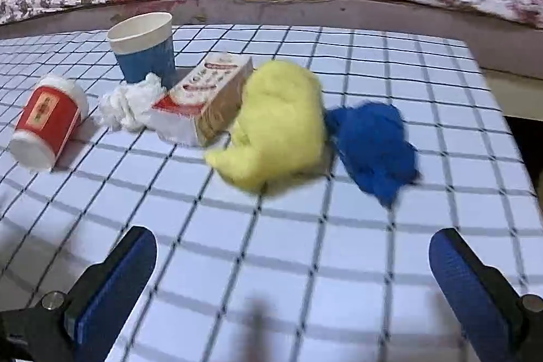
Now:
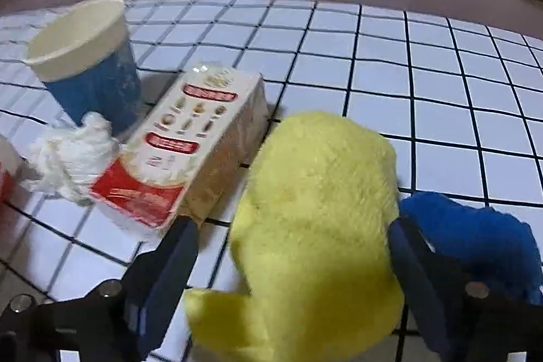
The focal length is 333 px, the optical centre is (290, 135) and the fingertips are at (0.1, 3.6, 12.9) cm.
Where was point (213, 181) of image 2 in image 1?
[222, 109]
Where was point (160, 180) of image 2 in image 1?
[193, 102]
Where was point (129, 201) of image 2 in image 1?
[175, 111]
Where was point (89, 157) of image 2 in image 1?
[149, 94]
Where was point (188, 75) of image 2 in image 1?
[207, 59]
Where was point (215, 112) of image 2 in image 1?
[225, 73]
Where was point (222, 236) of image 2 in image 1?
[227, 136]
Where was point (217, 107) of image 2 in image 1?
[225, 71]
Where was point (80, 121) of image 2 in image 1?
[142, 78]
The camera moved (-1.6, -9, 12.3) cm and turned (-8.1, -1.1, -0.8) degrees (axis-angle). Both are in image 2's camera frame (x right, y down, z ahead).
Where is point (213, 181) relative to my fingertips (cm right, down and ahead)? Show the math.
In image 1: (222, 109)
Lens distortion: small
Without the rotation = (222, 109) rotated by (8.1, 1.1, 0.8) degrees = (228, 60)
Disparity in y = 60 - 181 = -121 px
Pixels from centre = 60 - 135 = -75 px
Depth = (focal length * move down - pixels from centre * move ahead) / disparity = (333 * (-9) - (-75) * 12.3) / (-121) = (-2997 - (-922.5)) / (-121) = -2074.5 / (-121) = 17.1 cm
Right of the camera ≈ -4.1 cm
Down from the camera ≈ 2.5 cm
Offset = (right, down, depth) - fingertips = (-4.1, 2.5, 17.1) - (0.1, 3.6, 12.9) = (-4.2, -1.1, 4.2) cm
Would the fingertips close on that exact spot? no
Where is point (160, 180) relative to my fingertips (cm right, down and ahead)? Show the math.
In image 1: (193, 102)
Lens distortion: small
Without the rotation = (193, 102) rotated by (8.1, 1.1, 0.8) degrees = (198, 52)
Disparity in y = 52 - 180 = -128 px
Pixels from centre = 52 - 135 = -83 px
Depth = (focal length * move down - pixels from centre * move ahead) / disparity = (333 * (-9) - (-83) * 12.3) / (-128) = (-2997 - (-1020.9)) / (-128) = -1976.1 / (-128) = 15.4 cm
Right of the camera ≈ -6.5 cm
Down from the camera ≈ 2.2 cm
Offset = (right, down, depth) - fingertips = (-6.5, 2.2, 15.4) - (0.1, 3.6, 12.9) = (-6.6, -1.4, 2.5) cm
Would the fingertips close on that exact spot? no
